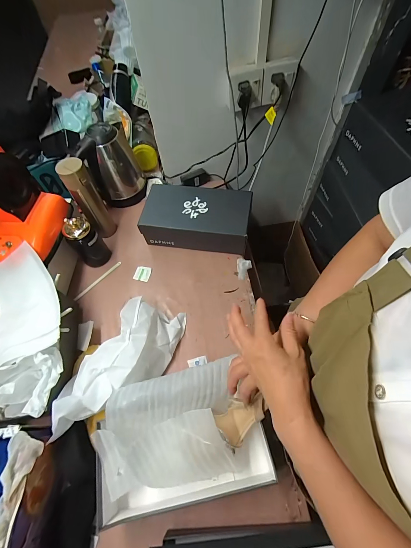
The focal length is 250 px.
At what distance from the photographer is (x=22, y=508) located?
0.386 m

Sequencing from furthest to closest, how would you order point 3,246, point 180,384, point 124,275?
1. point 124,275
2. point 3,246
3. point 180,384

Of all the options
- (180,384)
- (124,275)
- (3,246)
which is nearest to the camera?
(180,384)

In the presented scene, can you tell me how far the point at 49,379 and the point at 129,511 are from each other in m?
0.284

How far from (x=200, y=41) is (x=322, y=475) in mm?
967

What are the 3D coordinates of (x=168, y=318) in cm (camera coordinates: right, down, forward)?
(-9.6, 11.3, 65.2)

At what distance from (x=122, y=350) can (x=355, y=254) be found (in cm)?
44.6

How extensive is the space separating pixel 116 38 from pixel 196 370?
41.68 inches

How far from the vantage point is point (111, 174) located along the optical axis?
2.547 feet

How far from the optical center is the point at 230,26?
1.859 ft

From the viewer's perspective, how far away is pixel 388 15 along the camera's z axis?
590mm

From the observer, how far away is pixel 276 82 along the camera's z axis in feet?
2.130

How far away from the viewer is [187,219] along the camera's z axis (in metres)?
0.684

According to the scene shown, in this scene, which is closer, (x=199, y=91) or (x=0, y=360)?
(x=0, y=360)

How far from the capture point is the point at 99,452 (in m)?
0.449

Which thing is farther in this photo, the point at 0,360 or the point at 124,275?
the point at 124,275

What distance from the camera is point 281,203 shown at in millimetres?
1074

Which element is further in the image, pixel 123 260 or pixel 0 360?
pixel 123 260

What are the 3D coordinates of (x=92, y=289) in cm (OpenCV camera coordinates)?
(-31.0, 4.2, 69.5)

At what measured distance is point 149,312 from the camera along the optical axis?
1.902ft

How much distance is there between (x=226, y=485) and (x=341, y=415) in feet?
1.185

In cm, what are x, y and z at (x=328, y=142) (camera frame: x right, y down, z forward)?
(41.3, -44.3, 85.4)

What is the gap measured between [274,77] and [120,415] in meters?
0.836
